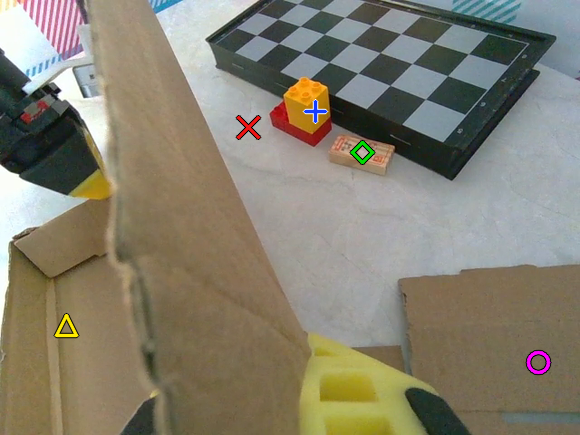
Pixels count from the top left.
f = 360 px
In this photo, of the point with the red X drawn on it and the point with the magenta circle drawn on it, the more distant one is the point with the red X drawn on it.
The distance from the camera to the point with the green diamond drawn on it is fourteen inches.
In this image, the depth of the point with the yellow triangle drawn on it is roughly thirteen inches.
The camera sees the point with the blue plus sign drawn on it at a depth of fourteen inches.
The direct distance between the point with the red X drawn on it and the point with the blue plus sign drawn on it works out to four inches.
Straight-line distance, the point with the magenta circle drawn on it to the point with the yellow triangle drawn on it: fifteen inches.
